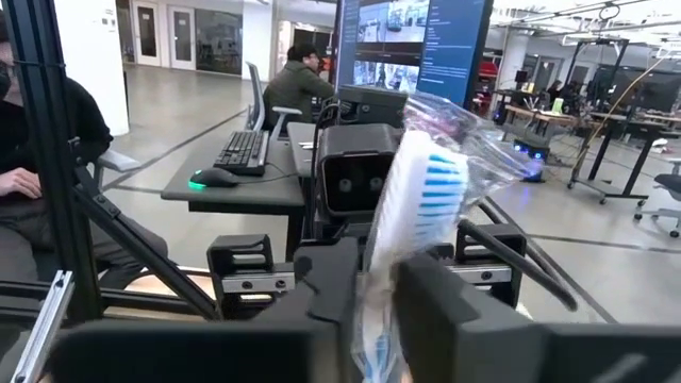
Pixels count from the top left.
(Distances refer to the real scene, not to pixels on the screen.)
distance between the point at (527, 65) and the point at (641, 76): 4.6 feet
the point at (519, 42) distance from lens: 16.3 feet
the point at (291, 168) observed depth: 3.6 feet
